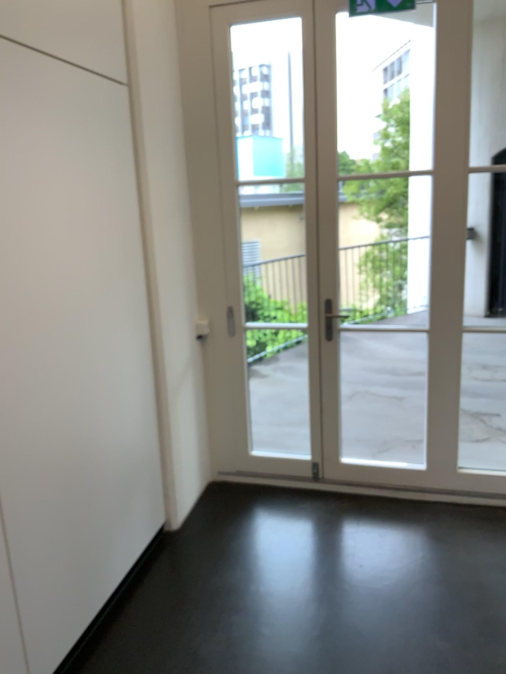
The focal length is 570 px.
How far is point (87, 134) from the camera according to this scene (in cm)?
213

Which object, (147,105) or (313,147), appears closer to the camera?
(147,105)

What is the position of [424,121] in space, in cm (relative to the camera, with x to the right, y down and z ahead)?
(83, -100, 273)

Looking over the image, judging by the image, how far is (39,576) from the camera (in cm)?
189

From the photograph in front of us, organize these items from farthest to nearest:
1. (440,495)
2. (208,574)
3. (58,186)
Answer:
(440,495), (208,574), (58,186)

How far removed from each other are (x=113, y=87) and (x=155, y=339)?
113 cm

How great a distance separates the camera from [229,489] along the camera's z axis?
10.9 feet

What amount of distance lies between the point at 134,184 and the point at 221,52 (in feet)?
2.96

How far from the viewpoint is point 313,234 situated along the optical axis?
9.63 feet

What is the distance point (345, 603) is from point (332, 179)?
1968 mm

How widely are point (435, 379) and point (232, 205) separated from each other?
1404 mm

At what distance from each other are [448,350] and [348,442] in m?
1.18

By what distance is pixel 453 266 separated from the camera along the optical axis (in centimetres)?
281

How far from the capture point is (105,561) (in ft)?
7.61

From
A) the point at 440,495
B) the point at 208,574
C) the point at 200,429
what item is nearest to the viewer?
the point at 208,574

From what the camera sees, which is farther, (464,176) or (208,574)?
(464,176)

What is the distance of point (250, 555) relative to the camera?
2.67 meters

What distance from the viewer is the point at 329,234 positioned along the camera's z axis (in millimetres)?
2947

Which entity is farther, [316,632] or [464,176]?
[464,176]

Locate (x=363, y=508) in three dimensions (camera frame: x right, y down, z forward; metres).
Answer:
(0.60, 0.95, 3.04)

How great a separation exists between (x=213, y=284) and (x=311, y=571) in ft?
5.04

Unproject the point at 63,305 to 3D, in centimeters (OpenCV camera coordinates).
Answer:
(-66, -8, 200)

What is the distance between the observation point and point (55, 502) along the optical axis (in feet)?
6.45
